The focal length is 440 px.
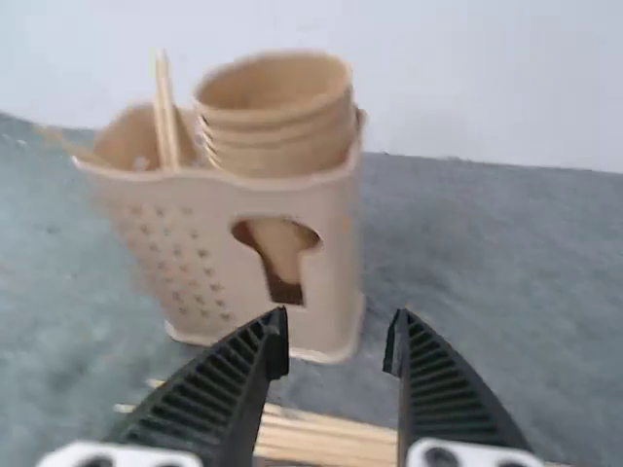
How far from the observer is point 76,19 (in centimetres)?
49.4

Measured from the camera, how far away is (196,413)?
0.286ft

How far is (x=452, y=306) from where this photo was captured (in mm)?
303

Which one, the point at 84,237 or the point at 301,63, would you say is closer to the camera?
the point at 301,63

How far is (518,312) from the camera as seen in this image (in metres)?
0.294

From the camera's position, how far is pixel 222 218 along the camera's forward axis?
227mm

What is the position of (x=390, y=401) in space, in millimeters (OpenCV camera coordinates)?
(50, 102, 266)

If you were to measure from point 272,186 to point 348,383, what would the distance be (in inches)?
5.62

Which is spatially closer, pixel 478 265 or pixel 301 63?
pixel 301 63

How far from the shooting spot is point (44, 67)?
55.5cm

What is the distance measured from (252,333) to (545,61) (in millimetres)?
386

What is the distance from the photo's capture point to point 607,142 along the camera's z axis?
1.325 ft

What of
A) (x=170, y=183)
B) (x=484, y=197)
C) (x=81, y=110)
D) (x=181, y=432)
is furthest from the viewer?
(x=81, y=110)

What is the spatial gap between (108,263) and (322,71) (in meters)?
0.278

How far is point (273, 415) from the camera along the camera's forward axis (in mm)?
266

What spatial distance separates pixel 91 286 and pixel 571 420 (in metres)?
0.361

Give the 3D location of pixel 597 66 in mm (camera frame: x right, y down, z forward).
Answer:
(243, -138, 371)

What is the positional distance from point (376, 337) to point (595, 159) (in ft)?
0.937

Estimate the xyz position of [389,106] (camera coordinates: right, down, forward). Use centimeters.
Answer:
(8.3, -12.7, 44.9)

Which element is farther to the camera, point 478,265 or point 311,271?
point 478,265

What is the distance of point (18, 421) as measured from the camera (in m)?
0.293

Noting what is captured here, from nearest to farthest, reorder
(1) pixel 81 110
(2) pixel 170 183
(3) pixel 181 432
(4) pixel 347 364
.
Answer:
(3) pixel 181 432 < (2) pixel 170 183 < (4) pixel 347 364 < (1) pixel 81 110

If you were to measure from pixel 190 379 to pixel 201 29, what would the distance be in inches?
17.24
